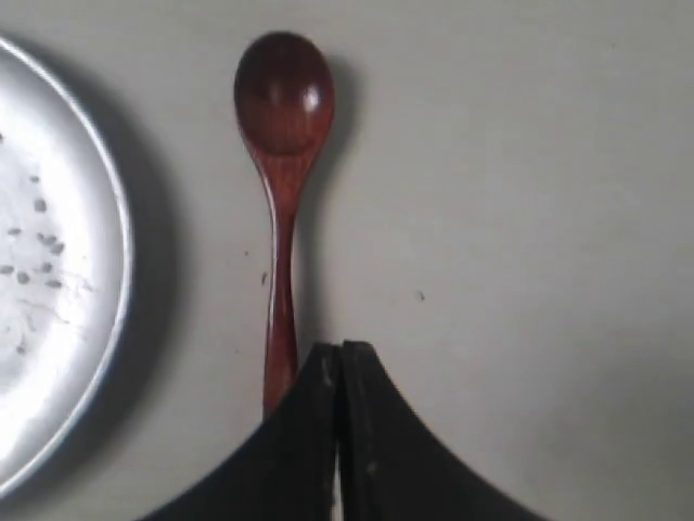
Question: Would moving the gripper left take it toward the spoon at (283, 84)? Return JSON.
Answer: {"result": true}

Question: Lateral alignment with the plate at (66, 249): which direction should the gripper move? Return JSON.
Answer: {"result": "left"}

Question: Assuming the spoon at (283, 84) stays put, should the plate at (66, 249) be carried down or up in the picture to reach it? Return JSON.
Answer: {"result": "up"}

